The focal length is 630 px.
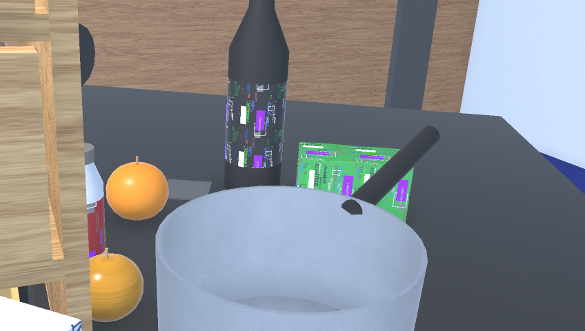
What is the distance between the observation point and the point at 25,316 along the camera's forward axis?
0.810ft

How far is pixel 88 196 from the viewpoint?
59.0 cm

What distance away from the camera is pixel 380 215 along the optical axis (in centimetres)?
52.8

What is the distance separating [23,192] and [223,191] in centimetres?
23.5

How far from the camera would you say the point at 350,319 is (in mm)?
383

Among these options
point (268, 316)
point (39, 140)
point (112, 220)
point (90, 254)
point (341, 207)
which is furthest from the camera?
point (112, 220)

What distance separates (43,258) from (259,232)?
25.7 cm

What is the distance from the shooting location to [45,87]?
36.2 centimetres

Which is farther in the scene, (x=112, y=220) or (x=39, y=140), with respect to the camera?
(x=112, y=220)

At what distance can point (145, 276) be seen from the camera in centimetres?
61.7

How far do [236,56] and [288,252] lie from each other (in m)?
0.288

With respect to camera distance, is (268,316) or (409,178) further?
(409,178)

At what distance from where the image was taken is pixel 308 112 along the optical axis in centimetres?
121.5

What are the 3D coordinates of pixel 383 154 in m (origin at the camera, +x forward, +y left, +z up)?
(0.777, -0.113, 0.013)

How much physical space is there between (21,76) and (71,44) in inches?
1.17

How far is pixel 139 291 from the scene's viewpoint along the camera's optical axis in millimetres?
538

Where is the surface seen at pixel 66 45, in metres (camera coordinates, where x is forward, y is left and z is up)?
(0.311, 0.112, 0.060)

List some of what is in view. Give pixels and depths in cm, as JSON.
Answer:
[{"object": "pot", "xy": [293, 258], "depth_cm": 58.1}, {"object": "tile", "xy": [187, 189], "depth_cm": 81.8}]
